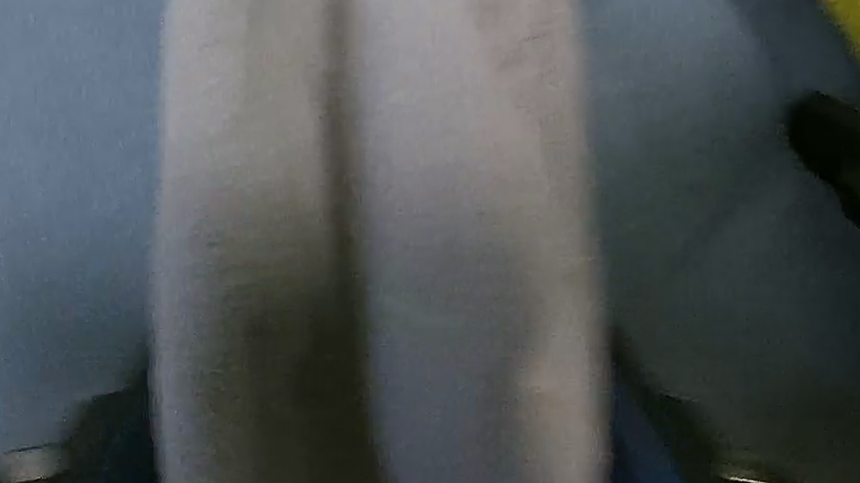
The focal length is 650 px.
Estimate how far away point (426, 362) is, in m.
0.085
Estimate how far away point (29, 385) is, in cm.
9.6
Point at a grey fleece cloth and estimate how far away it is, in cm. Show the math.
Position in the image: (384, 370)
Endpoints: (154, 260), (596, 260)
Size in pixels = 596 - 154 = 442 px
True size ~ 6.0 cm
Depth = focal length * true size / size in pixels = 650 * 6.0 / 442 = 8.8 cm
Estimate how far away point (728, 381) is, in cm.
9.4
